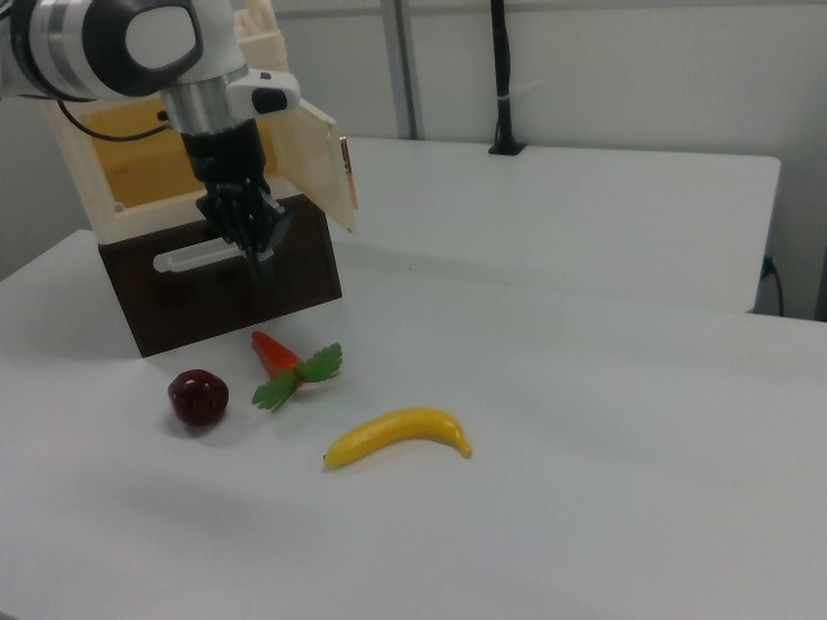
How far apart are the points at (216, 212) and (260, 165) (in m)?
0.096
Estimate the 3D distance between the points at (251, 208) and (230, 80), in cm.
13.2
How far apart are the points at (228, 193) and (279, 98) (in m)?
0.122
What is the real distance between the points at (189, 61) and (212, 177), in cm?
12.5
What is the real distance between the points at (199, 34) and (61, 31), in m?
0.115
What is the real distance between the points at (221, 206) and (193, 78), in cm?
14.5
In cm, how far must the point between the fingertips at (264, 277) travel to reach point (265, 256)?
3.1
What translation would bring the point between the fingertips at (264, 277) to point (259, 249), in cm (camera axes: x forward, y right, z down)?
-3.3, 0.1, -2.8
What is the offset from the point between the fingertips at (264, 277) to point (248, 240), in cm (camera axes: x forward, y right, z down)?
-4.0, -0.9, -3.7
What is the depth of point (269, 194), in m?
0.805
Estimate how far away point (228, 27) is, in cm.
72.8
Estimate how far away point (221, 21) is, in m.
0.716
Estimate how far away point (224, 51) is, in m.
0.729
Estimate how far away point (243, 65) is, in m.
0.752
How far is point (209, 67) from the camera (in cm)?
72.2
